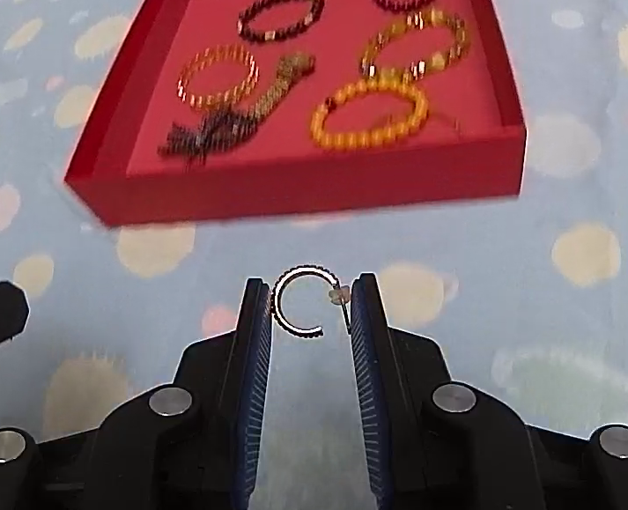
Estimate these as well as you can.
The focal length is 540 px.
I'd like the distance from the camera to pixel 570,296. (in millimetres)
Around 229 millimetres.
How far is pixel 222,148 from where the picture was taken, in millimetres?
Around 323 millimetres.
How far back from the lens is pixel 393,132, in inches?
Around 11.4 inches.
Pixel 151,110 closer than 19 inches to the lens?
Yes.
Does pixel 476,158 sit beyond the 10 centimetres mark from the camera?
Yes.
